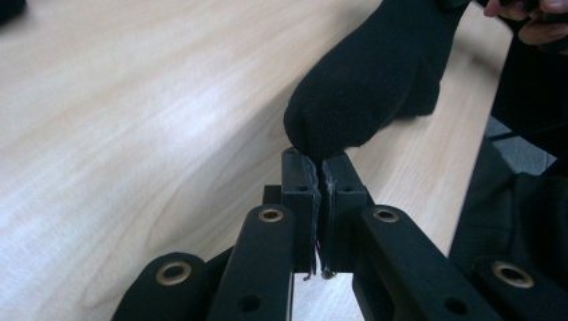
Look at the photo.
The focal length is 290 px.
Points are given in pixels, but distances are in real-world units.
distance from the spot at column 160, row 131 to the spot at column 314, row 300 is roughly 11.4 cm
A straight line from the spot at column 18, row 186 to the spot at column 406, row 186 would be 20.2 cm long.
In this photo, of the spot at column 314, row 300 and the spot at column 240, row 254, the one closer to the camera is the spot at column 240, row 254.
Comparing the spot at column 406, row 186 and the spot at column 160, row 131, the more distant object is the spot at column 406, row 186.
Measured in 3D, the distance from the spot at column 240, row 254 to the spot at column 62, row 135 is 12.5 cm.
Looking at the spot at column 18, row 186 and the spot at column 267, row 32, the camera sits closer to the spot at column 18, row 186.
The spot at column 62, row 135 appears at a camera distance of 13.5 cm.
